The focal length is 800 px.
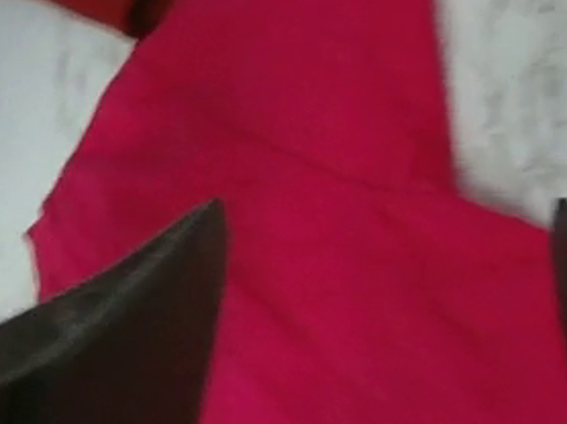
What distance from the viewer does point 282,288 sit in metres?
0.37

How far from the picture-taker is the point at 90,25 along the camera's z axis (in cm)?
48.6

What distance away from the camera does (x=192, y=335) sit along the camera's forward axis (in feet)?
0.42

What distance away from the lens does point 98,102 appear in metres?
0.46

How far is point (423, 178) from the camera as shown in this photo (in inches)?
12.78

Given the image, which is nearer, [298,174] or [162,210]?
[298,174]

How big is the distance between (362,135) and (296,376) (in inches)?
4.36

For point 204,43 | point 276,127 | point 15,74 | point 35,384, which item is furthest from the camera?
point 15,74

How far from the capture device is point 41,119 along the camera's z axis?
20.24 inches

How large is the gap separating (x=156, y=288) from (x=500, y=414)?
8.85 inches

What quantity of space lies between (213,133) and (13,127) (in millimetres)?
190

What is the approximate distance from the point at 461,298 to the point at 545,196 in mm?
53

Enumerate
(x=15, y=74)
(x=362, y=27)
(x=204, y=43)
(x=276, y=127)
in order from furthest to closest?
(x=15, y=74), (x=204, y=43), (x=276, y=127), (x=362, y=27)

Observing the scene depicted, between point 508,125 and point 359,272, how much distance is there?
3.59 inches

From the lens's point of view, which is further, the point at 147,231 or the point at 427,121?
the point at 147,231

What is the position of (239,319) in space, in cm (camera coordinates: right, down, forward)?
(-1.9, 4.9, 39.0)

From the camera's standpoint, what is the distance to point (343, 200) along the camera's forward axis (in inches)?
13.86

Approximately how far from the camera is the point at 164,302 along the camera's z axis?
0.374ft

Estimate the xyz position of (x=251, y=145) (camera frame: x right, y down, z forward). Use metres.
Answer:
(-0.014, -0.032, 0.388)

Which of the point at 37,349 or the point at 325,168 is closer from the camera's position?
the point at 37,349

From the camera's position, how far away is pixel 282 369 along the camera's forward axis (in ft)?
1.22

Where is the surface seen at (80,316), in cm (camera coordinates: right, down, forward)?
(-2.3, 1.2, 9.9)

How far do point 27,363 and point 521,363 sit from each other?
244 millimetres
